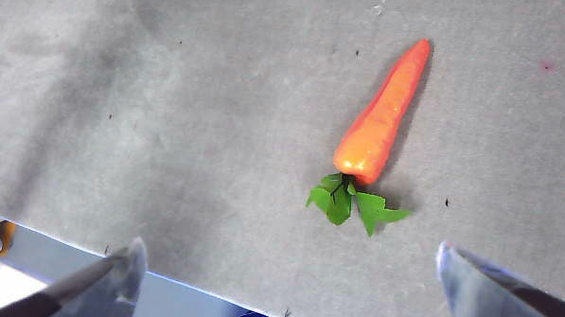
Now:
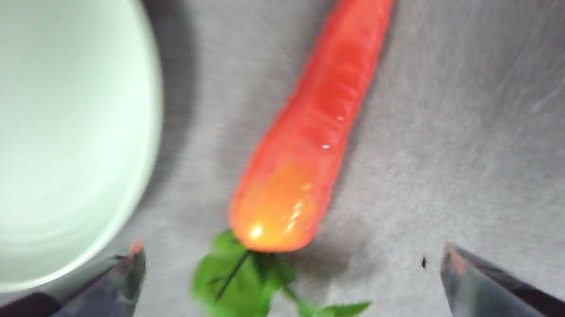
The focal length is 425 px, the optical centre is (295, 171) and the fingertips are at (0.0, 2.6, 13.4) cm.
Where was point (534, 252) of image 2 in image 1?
[515, 193]
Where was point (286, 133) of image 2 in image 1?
[365, 118]
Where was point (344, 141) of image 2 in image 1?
[398, 122]
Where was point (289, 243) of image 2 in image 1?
[364, 169]
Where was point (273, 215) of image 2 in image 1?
[356, 152]
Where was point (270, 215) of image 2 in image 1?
[354, 152]
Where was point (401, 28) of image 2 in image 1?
[432, 75]
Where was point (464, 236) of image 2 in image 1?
[471, 185]
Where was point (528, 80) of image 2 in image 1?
[504, 97]
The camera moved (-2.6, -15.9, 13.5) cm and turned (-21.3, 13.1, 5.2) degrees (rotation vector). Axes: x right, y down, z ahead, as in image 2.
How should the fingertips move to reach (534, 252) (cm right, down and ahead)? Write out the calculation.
Match in image 1: (515, 193)
Lens distortion: small
Corrected for the turn = (515, 193) rotated by (21.3, -13.1, -5.2) degrees = (405, 19)
Disparity in y = 19 - 252 = -233 px
Pixels from centre = 19 - 171 = -152 px
Depth = (focal length * move down - pixels from centre * move ahead) / disparity = (425 * (-15.9) - (-152) * 13.5) / (-233) = (-6757.5 - (-2052)) / (-233) = -4705.5 / (-233) = 20.2 cm
Right of the camera ≈ 11.2 cm
Down from the camera ≈ 3.8 cm
From the fingertips = (right, down, depth) - fingertips = (11.2, 3.8, 20.2) - (0.0, 2.6, 13.4) = (11.2, 1.2, 6.8) cm
If I closed now, would that point be between the fingertips? no
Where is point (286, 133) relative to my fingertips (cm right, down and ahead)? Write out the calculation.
Match in image 1: (365, 118)
Lens distortion: small
Corrected for the turn = (365, 118) rotated by (21.3, -13.1, -5.2) degrees = (255, -60)
Disparity in y = -60 - 133 = -193 px
Pixels from centre = -60 - 171 = -231 px
Depth = (focal length * move down - pixels from centre * move ahead) / disparity = (425 * (-15.9) - (-231) * 13.5) / (-193) = (-6757.5 - (-3118.5)) / (-193) = -3639 / (-193) = 18.9 cm
Right of the camera = (x - centre x) * depth / focal length = (286 - 295) * 18.9 / 425 = -0.4 cm
Down from the camera = (y - centre y) * depth / focal length = (133 - 171) * 18.9 / 425 = -1.7 cm
From the fingertips = (right, down, depth) - fingertips = (-0.4, -1.7, 18.9) - (0.0, 2.6, 13.4) = (-0.4, -4.3, 5.5) cm
If I closed now, would that point be between the fingertips? no
